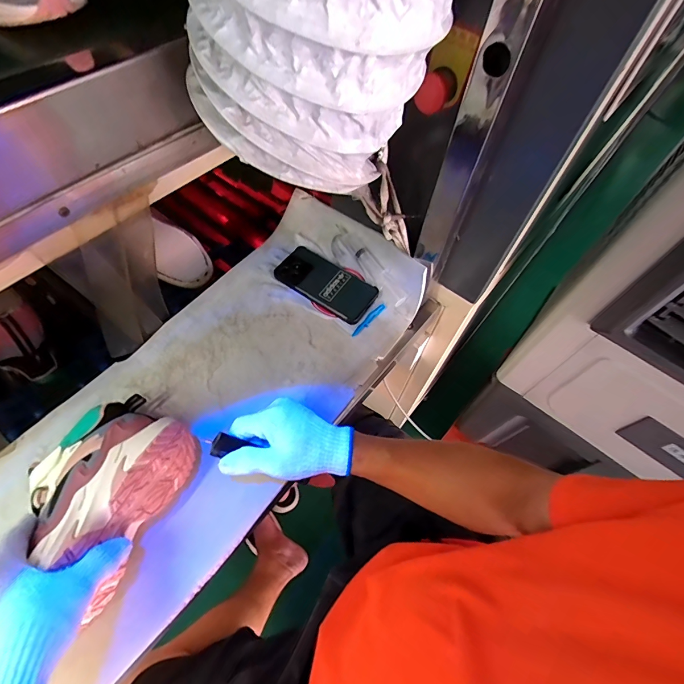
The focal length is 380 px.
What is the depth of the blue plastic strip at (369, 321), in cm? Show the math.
Edges: (384, 303), (352, 336)
Real size across the view ≈ 7.2 cm
Size in pixels = √((384 − 352)² + (336 − 303)²) = 46 px
Distance = focal length × real size ÷ size in pixels = 380 × 7.2 ÷ 46 = 59.5 cm
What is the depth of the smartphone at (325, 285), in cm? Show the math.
Edges: (285, 258), (368, 309)
Real size across the view ≈ 15.9 cm
Size in pixels = √((368 − 285)² + (309 − 258)²) = 97 px
Distance = focal length × real size ÷ size in pixels = 380 × 15.9 ÷ 97 = 62.3 cm
